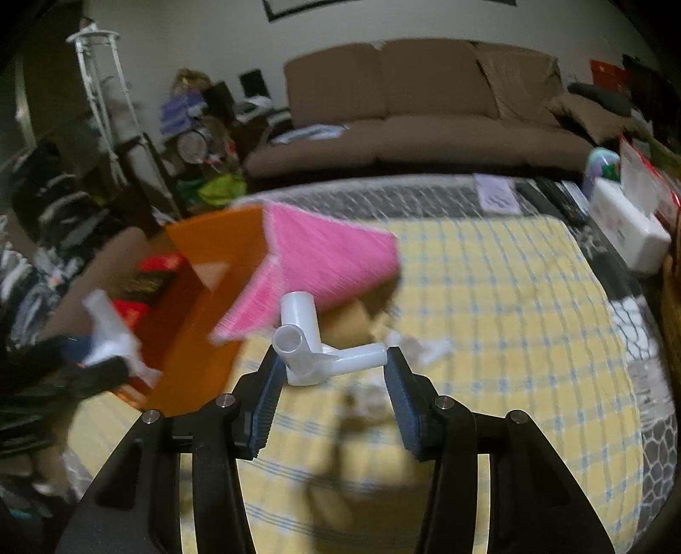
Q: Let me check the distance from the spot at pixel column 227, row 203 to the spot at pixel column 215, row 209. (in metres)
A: 0.089
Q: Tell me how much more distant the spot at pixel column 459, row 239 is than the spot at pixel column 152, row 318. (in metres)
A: 0.074
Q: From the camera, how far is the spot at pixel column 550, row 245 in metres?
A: 0.292
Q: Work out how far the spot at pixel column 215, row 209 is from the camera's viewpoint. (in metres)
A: 1.339
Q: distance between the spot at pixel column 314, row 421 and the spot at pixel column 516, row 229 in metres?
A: 0.389
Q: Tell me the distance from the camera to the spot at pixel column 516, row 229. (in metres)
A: 0.335
